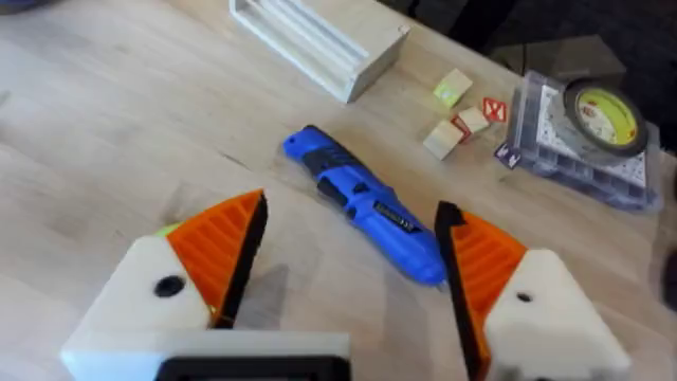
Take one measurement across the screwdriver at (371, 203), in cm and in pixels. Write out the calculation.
Actual size ≈ 4.9 cm
Edges: (352, 222), (388, 187)
Size in pixels = √((388 - 352)² + (222 - 187)²) = 50 px
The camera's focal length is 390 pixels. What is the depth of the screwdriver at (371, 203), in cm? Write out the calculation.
Depth = focal length · actual size / size in pixels = 390 · 4.9 / 50 = 38.2 cm
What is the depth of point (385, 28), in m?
0.446
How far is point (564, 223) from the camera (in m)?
0.453
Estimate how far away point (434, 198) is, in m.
0.427
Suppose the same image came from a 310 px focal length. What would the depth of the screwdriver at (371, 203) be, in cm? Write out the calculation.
Depth = focal length · actual size / size in pixels = 310 · 4.9 / 50 = 30.4 cm
